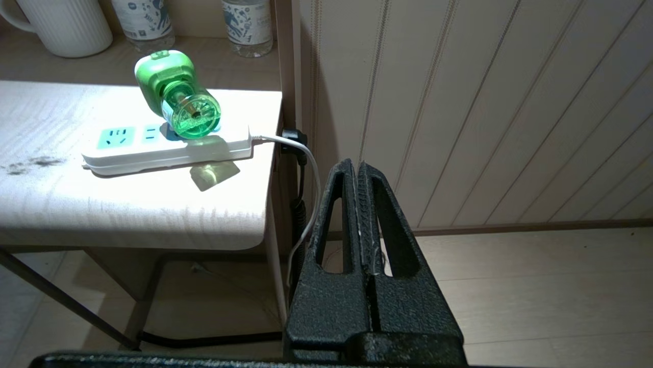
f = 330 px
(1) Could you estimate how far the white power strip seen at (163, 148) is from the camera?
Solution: Maybe 33.3 cm.
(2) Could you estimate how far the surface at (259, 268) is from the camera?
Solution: Maybe 111.1 cm.
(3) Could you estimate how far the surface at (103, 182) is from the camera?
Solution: Maybe 33.7 cm.
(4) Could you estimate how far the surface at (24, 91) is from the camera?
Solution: Maybe 42.6 cm.
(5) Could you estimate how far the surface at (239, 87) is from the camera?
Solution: Maybe 43.9 cm.
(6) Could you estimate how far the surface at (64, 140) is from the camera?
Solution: Maybe 37.2 cm.
